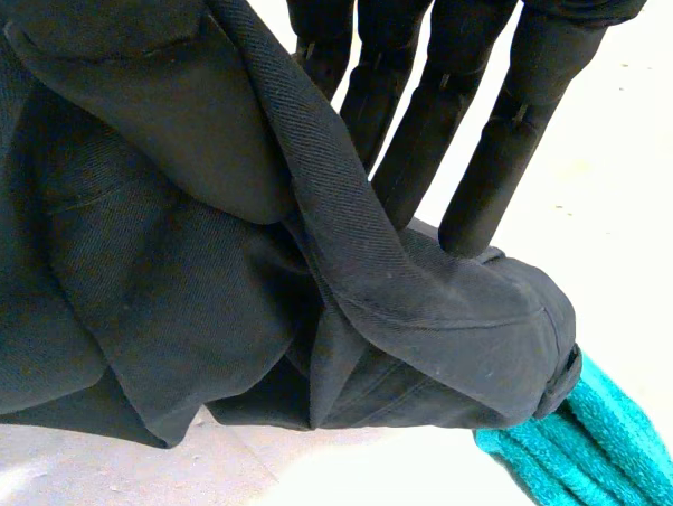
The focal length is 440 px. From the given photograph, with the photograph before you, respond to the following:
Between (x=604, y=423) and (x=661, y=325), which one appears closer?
(x=604, y=423)

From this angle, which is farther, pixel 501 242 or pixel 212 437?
pixel 501 242

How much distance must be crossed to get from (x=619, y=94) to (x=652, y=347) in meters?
0.346

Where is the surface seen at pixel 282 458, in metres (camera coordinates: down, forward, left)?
(0.100, 0.214, 0.026)

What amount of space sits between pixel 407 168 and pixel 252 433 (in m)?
0.153

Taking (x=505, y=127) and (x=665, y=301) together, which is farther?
(x=665, y=301)

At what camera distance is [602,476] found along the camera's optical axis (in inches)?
10.67

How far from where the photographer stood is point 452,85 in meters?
0.127

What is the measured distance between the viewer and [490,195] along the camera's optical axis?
122mm

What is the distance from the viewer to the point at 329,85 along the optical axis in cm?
13.4

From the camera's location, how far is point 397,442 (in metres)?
0.265

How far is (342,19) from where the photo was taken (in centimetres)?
12.4

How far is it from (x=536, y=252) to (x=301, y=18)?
60.8 centimetres

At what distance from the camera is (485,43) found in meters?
0.119

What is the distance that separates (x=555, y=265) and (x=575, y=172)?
13.4cm

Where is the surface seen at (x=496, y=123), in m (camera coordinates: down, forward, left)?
(-0.035, 0.119, -0.043)

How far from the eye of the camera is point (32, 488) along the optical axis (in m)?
0.152

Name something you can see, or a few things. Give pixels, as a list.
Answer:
- cloth (144,260)
